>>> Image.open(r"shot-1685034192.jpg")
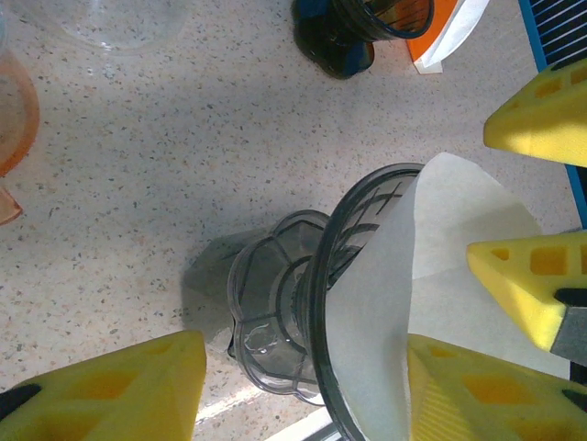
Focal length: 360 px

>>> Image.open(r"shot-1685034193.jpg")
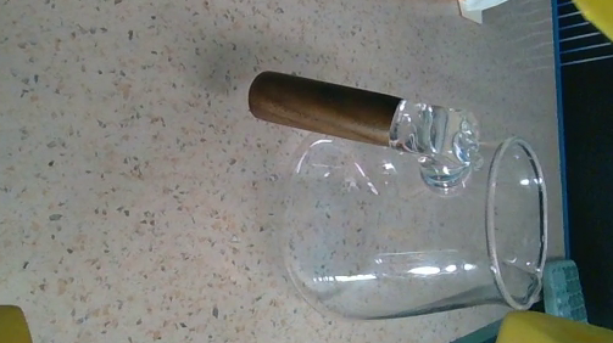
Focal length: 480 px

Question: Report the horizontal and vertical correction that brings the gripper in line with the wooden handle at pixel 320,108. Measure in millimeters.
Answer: right: 23 mm; up: 5 mm

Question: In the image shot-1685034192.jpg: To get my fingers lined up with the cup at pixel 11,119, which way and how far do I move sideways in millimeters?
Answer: left: 171 mm

